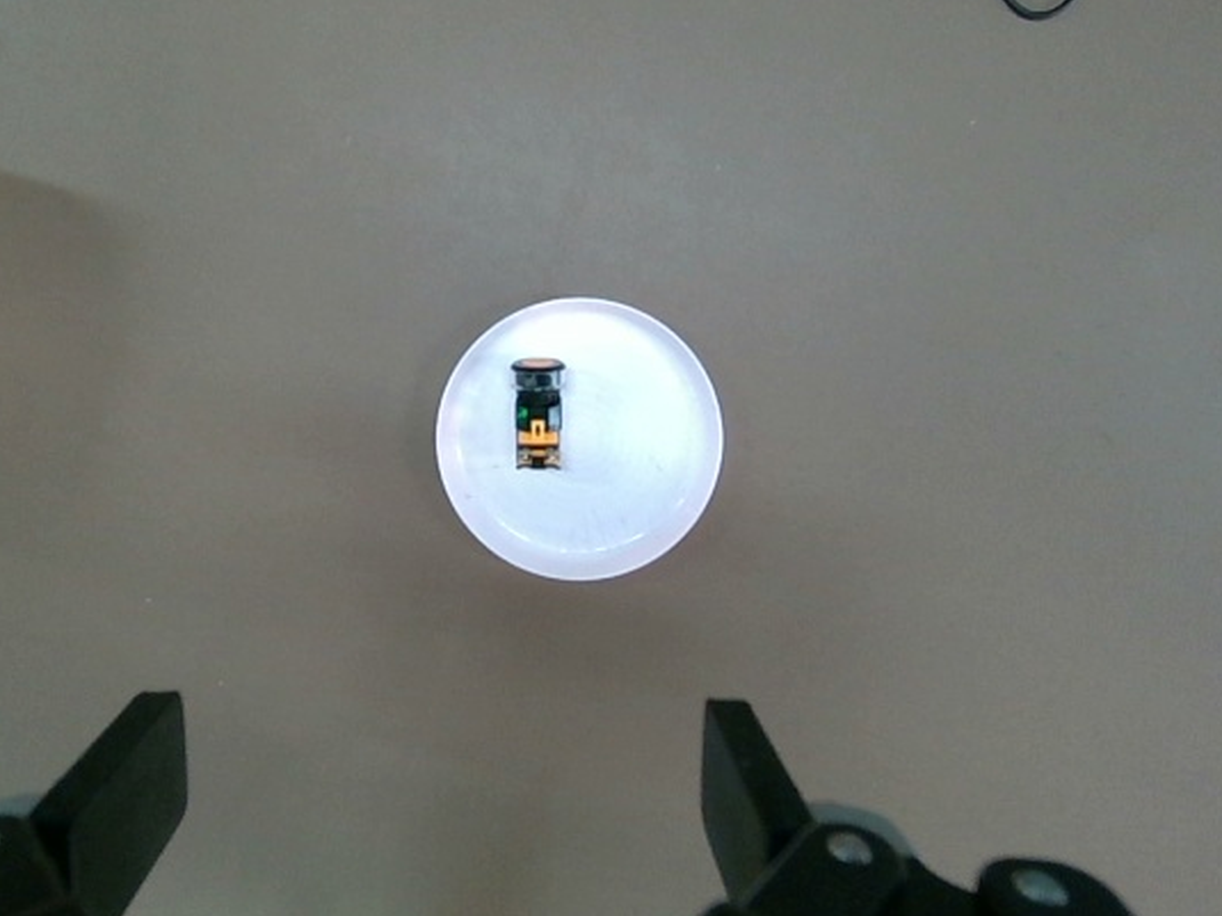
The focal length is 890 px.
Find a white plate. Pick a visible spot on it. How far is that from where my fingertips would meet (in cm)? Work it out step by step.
Where the fingertips would meet: pixel (452, 720), depth ≈ 16.4 cm
White plate: pixel (633, 485), depth ≈ 58.6 cm
Ahead = object depth - fingertip depth = 58.6 - 16.4 = 42.2 cm
Right of the fingertips ≈ 9.2 cm
Down from the fingertips ≈ -0.3 cm
Total distance = √(ahead² + right² + down²) = √(42.2² + 9.2² + (-0.3)²) = 43.2 cm
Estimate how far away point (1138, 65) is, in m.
0.537
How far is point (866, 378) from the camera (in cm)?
57.0
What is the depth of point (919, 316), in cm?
56.3
